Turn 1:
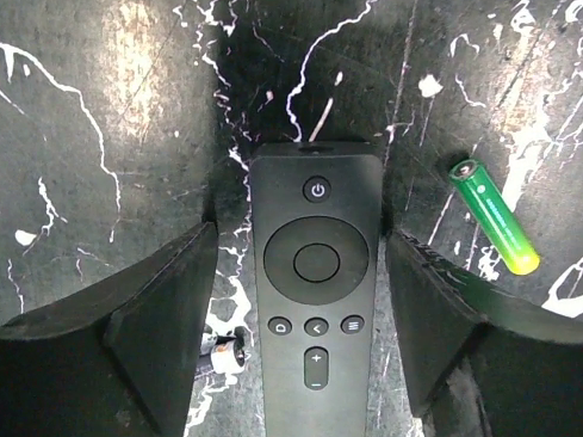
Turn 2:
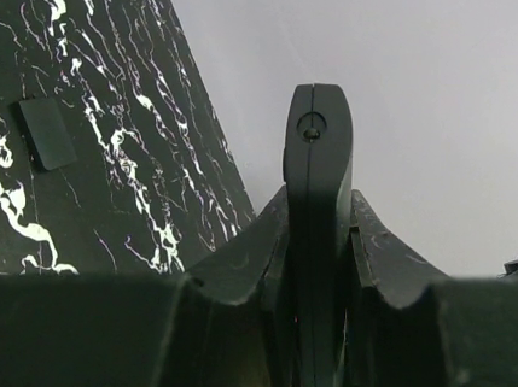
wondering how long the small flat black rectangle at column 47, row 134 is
It's about 5.6 cm long.

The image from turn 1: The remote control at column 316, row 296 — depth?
14.6 cm.

